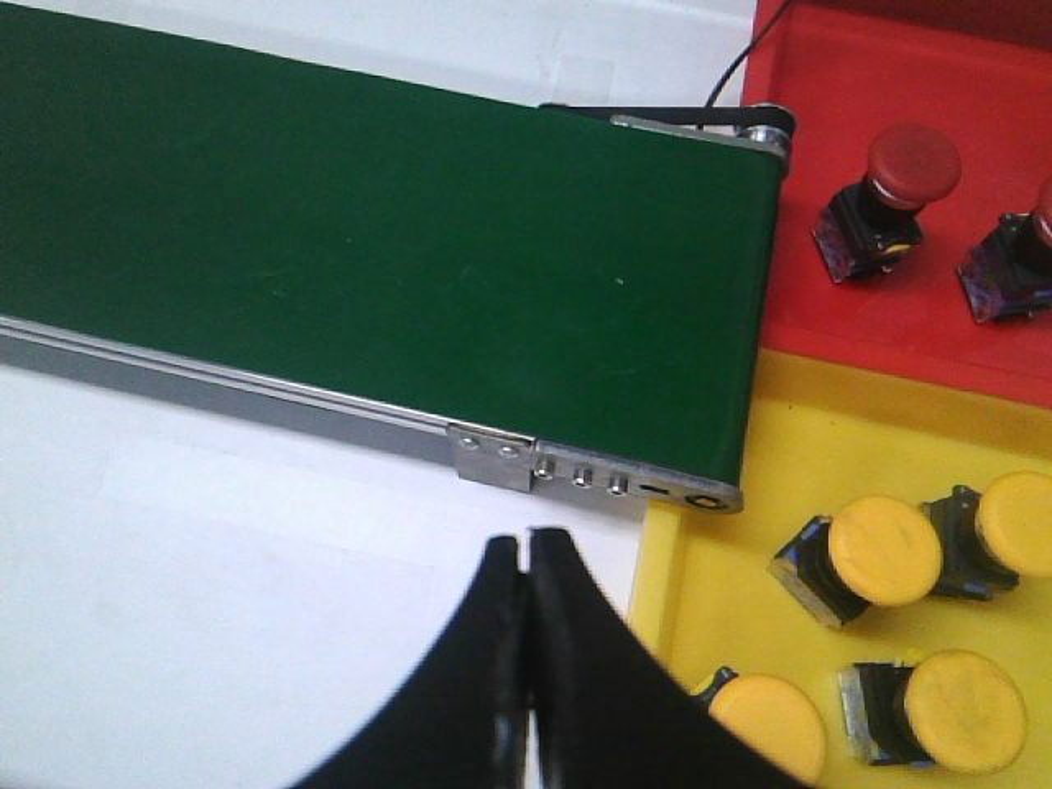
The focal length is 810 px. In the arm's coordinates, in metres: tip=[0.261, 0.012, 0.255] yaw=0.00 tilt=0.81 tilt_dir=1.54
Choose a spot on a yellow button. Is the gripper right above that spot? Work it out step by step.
Yellow button: pixel (965, 714)
Spot straight below the gripper: (523, 707)
Gap right in the image ≈ 0.141 m
Gap up in the image ≈ -0.008 m
Image right, in the arm's axes = (cos(yaw), sin(yaw)) = (cos(0.00), sin(0.00)) = (1.000, 0.000)
Image up, in the arm's axes = (-sin(yaw), cos(yaw)) = (0.000, 1.000)
Move = gap right × image right + gap up × image up = 0.141 × (1.000, 0.000) + (-0.008) × (0.000, 1.000) = (0.141, -0.008) m
Target = tip + move = (0.261, 0.012) + (0.141, -0.008) = (0.402, 0.004) m
Length of the move = √(0.141² + (-0.008)²) = 0.141 m
Lined up (within 0.02 m)? 0.141 ≥ 0.02, so no
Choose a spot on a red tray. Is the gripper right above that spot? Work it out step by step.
Red tray: pixel (860, 66)
Spot straight below the gripper: (523, 707)
Gap right in the image ≈ 0.193 m
Gap up in the image ≈ 0.327 m
Image right, in the arm's axes = (cos(yaw), sin(yaw)) = (cos(0.00), sin(0.00)) = (1.000, 0.000)
Image up, in the arm's axes = (-sin(yaw), cos(yaw)) = (0.000, 1.000)
Move = gap right × image right + gap up × image up = 0.193 × (1.000, 0.000) + 0.327 × (0.000, 1.000) = (0.193, 0.327) m
Target = tip + move = (0.261, 0.012) + (0.193, 0.327) = (0.454, 0.339) m
Length of the move = √(0.193² + 0.327²) = 0.380 m
Lined up (within 0.02 m)? 0.380 ≥ 0.02, so no
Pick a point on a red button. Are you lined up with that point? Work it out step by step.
Red button: pixel (914, 165)
Spot straight below the gripper: (523, 707)
Gap right in the image ≈ 0.165 m
Gap up in the image ≈ 0.200 m
Image right, in the arm's axes = (cos(yaw), sin(yaw)) = (cos(0.00), sin(0.00)) = (1.000, 0.000)
Image up, in the arm's axes = (-sin(yaw), cos(yaw)) = (0.000, 1.000)
Move = gap right × image right + gap up × image up = 0.165 × (1.000, 0.000) + 0.200 × (0.000, 1.000) = (0.165, 0.200) m
Target = tip + move = (0.261, 0.012) + (0.165, 0.200) = (0.426, 0.212) m
Length of the move = √(0.165² + 0.200²) = 0.259 m
Lined up (within 0.02 m)? 0.259 ≥ 0.02, so no
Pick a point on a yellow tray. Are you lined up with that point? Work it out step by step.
Yellow tray: pixel (839, 434)
Spot straight below the gripper: (523, 707)
Gap right in the image ≈ 0.147 m
Gap up in the image ≈ 0.113 m
Image right, in the arm's axes = (cos(yaw), sin(yaw)) = (cos(0.00), sin(0.00)) = (1.000, 0.000)
Image up, in the arm's axes = (-sin(yaw), cos(yaw)) = (0.000, 1.000)
Move = gap right × image right + gap up × image up = 0.147 × (1.000, 0.000) + 0.113 × (0.000, 1.000) = (0.147, 0.113) m
Target = tip + move = (0.261, 0.012) + (0.147, 0.113) = (0.408, 0.125) m
Length of the move = √(0.147² + 0.113²) = 0.185 m
Lined up (within 0.02 m)? 0.185 ≥ 0.02, so no
